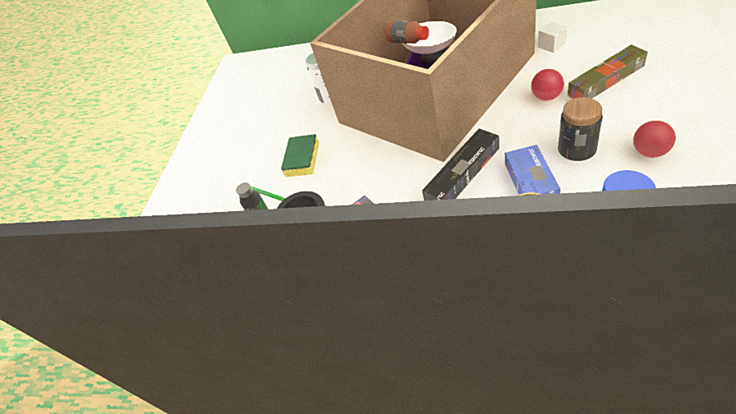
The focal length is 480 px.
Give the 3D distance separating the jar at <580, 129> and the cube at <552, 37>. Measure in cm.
Approximately 36.7 cm.
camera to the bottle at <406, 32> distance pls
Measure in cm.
The depth is 106.2 cm.
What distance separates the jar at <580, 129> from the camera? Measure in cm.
I'd estimate 85.2 cm.
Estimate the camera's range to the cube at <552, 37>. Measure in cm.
Maybe 111.1 cm.
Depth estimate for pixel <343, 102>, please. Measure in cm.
Looks like 107.6 cm.
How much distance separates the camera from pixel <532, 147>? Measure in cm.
The depth is 92.1 cm.
